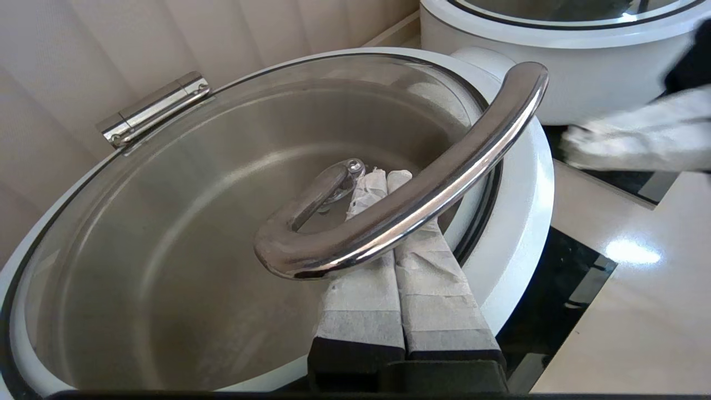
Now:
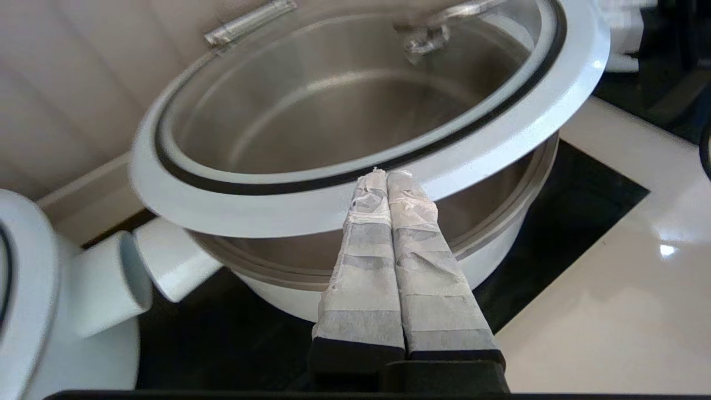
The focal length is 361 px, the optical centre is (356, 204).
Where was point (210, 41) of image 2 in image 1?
[109, 140]
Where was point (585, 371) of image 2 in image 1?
out of view
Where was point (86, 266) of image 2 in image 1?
out of view
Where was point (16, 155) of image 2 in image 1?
out of view
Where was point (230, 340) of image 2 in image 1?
out of view
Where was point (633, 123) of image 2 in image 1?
[585, 181]
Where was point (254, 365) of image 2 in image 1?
out of view
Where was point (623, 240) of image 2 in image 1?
[596, 326]
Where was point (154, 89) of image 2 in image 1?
[56, 190]
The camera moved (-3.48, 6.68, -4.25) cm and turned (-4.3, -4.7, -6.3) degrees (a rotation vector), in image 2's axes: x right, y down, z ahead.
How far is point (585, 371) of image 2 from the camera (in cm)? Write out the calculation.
Match in image 1: out of view, so can't triangulate
Depth ≈ 26.6 cm
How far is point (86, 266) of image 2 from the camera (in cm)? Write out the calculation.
Match in image 1: out of view, so can't triangulate
Depth ≈ 26.7 cm
